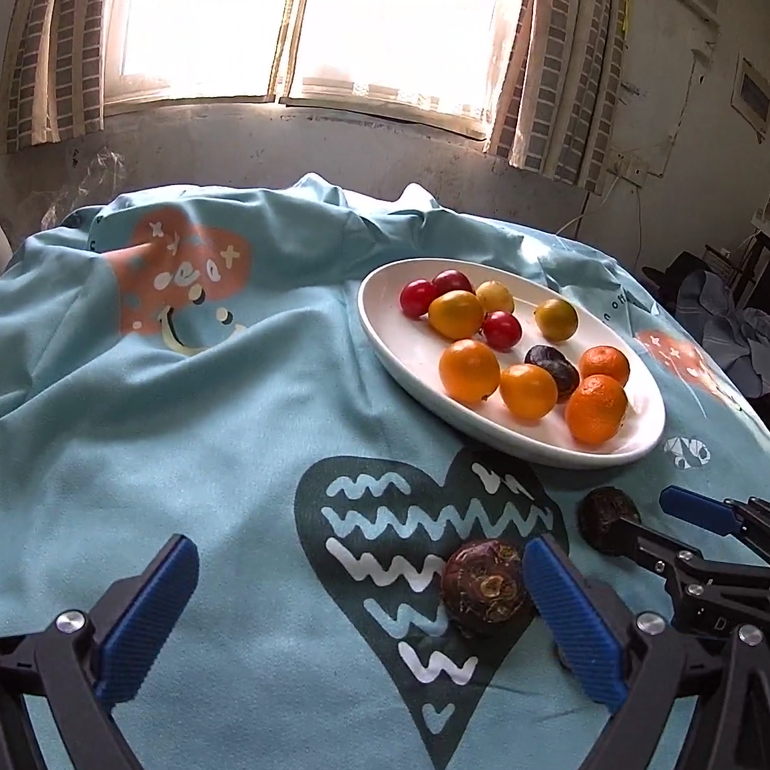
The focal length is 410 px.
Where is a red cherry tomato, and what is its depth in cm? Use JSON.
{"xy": [501, 330], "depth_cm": 30.1}
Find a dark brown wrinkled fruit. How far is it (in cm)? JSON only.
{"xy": [483, 591], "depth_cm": 15.2}
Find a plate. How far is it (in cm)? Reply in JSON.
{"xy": [409, 348], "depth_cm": 29.0}
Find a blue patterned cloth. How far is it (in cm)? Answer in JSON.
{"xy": [168, 363], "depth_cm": 22.0}
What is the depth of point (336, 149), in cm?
87.2
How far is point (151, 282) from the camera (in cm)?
26.6
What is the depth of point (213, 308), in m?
0.28
